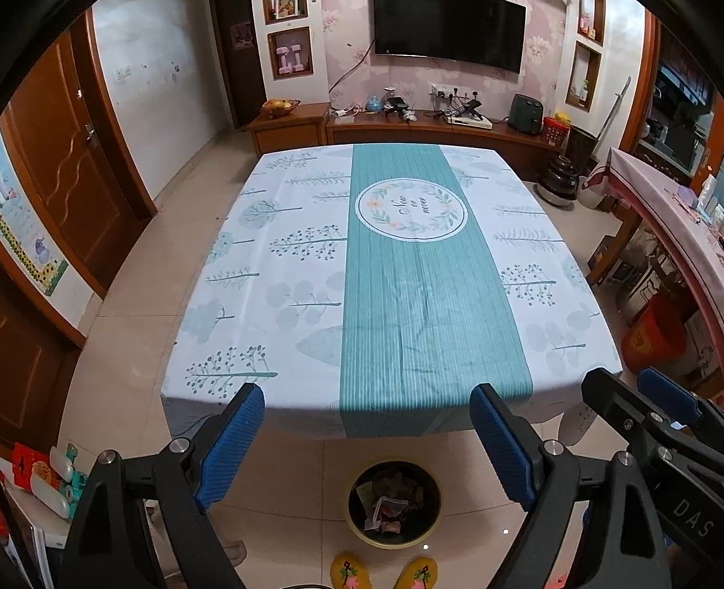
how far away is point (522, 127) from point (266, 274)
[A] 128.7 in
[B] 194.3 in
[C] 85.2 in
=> [C] 85.2 in
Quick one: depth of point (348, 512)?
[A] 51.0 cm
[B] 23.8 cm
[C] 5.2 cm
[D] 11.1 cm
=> [A] 51.0 cm
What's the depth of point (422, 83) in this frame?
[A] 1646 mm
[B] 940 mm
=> [A] 1646 mm
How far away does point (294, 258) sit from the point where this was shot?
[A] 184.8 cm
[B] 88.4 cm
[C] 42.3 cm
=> [C] 42.3 cm
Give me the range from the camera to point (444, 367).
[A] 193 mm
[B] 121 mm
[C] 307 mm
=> [C] 307 mm
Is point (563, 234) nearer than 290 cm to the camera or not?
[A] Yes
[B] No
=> [A] Yes
